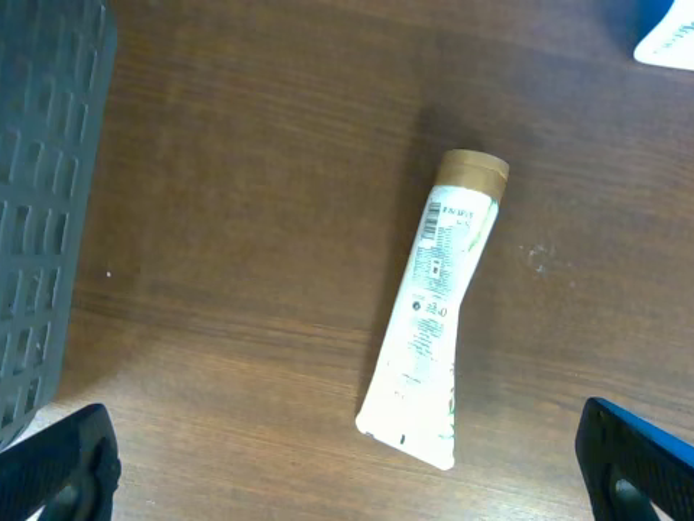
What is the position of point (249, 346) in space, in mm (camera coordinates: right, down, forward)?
(-73, 65, 354)

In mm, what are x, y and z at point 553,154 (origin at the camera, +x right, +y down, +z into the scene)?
(159, -82, 360)

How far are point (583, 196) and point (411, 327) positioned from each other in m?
0.17

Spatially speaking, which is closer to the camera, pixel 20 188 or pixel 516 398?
pixel 20 188

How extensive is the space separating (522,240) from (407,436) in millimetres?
169

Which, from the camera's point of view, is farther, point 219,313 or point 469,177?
point 219,313

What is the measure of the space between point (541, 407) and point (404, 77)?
27.4 centimetres

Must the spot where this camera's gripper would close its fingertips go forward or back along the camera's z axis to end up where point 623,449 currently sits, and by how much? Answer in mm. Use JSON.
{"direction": "back", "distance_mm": 20}

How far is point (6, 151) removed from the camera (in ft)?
0.77

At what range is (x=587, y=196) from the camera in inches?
14.17

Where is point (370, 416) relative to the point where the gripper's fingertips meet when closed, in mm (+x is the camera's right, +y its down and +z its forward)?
(18, 79, 245)

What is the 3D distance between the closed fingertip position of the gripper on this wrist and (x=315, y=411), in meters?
0.27

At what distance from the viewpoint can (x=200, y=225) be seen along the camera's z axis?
0.35m

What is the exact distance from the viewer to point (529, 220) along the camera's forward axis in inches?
14.13

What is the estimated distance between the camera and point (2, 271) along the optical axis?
248 mm

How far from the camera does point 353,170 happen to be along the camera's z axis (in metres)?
0.36

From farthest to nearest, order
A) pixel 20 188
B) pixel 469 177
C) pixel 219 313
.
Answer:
pixel 219 313 > pixel 469 177 > pixel 20 188

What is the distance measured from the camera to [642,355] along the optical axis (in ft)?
1.18

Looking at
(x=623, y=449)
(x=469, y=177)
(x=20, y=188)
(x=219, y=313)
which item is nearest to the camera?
(x=623, y=449)

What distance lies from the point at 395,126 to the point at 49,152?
0.23 m

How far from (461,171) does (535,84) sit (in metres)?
0.11

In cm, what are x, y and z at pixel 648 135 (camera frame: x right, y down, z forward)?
(23.5, -9.7, 36.1)

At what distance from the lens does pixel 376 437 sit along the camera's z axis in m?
0.35

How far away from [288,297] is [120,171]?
0.16 meters

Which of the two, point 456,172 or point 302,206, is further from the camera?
point 302,206

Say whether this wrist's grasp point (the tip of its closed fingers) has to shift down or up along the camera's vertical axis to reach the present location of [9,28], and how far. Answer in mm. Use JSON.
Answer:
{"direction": "up", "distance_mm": 144}

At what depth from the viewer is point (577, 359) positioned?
0.36 m
